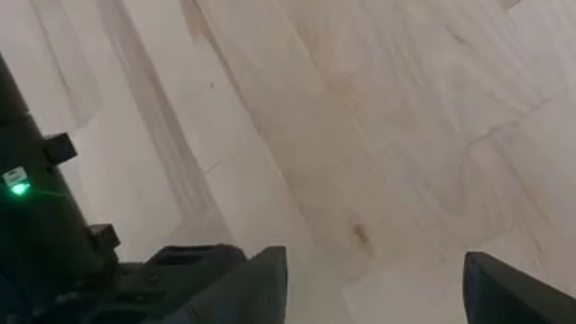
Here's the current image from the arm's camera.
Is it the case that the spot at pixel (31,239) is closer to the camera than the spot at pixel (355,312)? yes
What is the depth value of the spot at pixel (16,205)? Maybe 6.7in.
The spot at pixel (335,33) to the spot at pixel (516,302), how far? About 7.9in, straight-line.
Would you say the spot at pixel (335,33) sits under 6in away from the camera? no
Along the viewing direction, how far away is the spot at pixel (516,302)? Approximately 3.0in.
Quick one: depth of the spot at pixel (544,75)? I'd say 8.1in.
